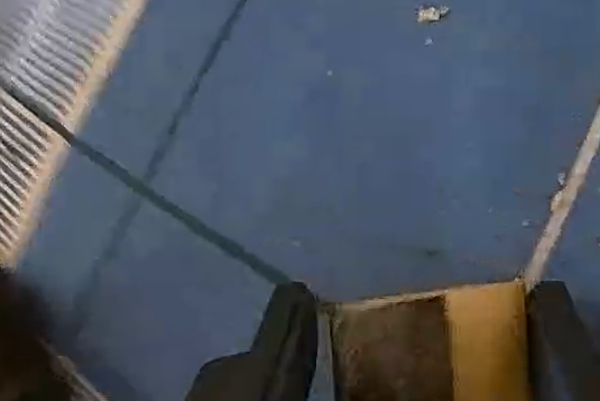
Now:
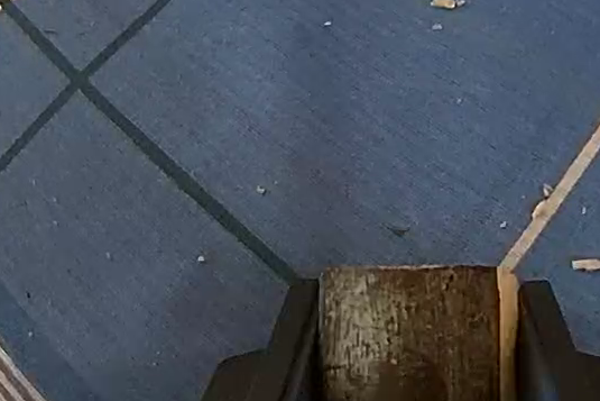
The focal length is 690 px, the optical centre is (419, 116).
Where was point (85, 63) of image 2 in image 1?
[142, 171]
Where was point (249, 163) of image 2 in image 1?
[289, 223]
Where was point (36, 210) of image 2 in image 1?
[133, 308]
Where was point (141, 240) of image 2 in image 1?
[218, 314]
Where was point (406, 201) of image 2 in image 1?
[430, 224]
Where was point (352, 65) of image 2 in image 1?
[358, 105]
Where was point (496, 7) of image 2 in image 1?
[478, 3]
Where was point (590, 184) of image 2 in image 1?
out of view
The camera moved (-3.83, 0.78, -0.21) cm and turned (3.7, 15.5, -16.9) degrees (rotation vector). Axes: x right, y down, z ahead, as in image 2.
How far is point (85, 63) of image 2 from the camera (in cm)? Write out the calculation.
Same point in image 1: (142, 171)
Lens distortion: too large to triangulate
Estimated depth ≈ 14.0 cm
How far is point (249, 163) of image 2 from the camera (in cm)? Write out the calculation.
Same point in image 1: (289, 223)
Lens distortion: small
Corrected for the turn = (289, 223) rotated by (-3.7, -15.5, 16.9) degrees = (43, 205)
Shift in x = 43 − 249 = -206 px
Pixels from centre = 43 − 419 = -376 px
Depth = (focal length × move right − pixels from centre × move ahead) / shift = (690 × (-3.83) − (-376) × (-0.21)) / (-206) = (-2642.7 − 78.96) / (-206) = -2721.66 / (-206) = 13.2 cm
